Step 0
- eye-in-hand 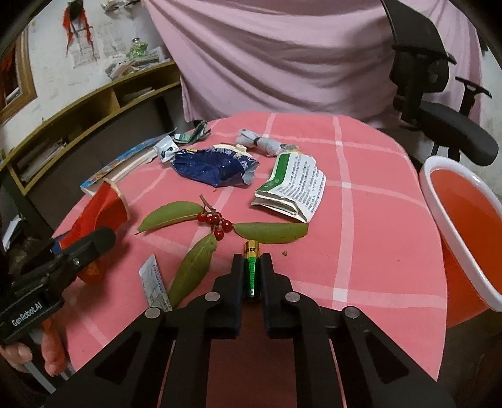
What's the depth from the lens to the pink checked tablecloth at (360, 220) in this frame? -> 13.4 cm
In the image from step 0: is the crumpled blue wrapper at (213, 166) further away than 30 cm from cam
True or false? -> false
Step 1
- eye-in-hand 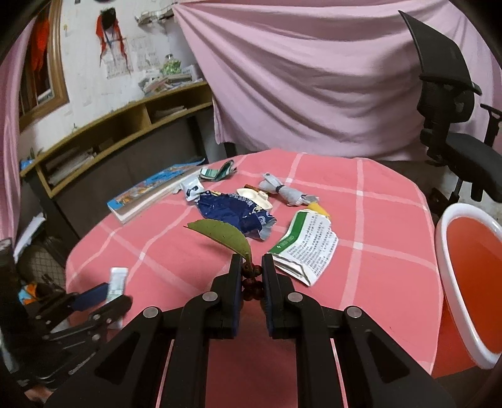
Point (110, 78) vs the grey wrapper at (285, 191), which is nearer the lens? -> the grey wrapper at (285, 191)
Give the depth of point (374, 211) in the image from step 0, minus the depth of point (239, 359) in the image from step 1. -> 3.4 cm
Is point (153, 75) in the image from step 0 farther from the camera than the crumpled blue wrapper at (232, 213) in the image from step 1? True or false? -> true
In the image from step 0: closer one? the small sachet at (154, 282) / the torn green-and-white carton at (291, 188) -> the small sachet
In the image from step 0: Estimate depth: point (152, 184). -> 21.5 cm
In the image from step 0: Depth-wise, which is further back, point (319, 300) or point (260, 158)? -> point (260, 158)
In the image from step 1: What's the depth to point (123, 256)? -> 20.9 cm
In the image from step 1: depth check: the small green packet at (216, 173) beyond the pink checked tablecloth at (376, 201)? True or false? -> true
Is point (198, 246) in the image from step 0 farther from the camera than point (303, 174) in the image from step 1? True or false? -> false
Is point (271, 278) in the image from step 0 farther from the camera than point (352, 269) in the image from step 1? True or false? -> false
